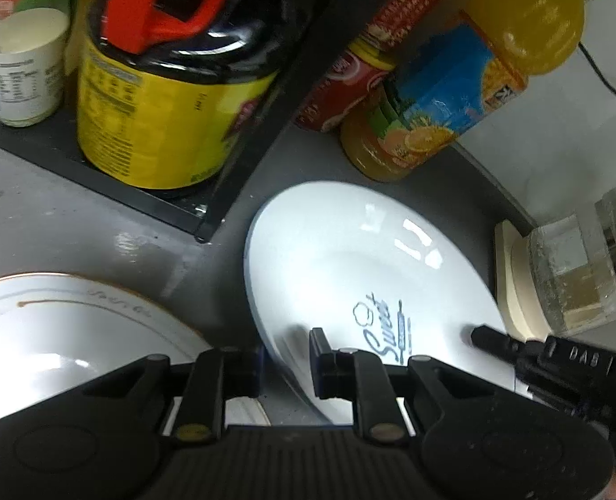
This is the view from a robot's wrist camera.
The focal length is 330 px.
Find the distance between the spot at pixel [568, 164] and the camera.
The camera is 32.7 cm from the spot at pixel [568, 164].
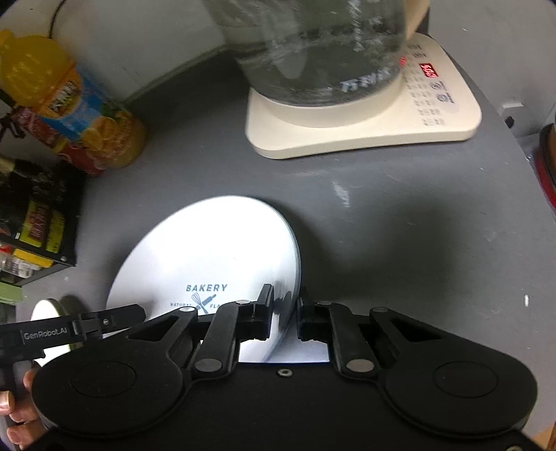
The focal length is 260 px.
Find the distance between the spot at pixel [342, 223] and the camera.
The camera is 19.9 cm from the spot at pixel [342, 223].
